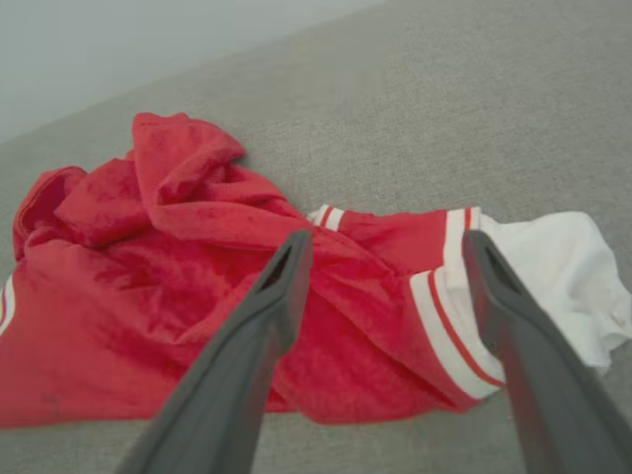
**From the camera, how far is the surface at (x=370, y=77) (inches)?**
It's 11.7 inches away.

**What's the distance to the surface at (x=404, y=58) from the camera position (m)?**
0.299 meters, roughly.

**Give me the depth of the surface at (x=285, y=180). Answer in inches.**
I'd estimate 10.4 inches.

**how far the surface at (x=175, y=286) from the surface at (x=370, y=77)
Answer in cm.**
Roughly 21.1 centimeters in a straight line.

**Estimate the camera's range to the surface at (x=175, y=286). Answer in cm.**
It's about 22.9 centimeters away.

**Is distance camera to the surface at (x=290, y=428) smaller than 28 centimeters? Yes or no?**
Yes.

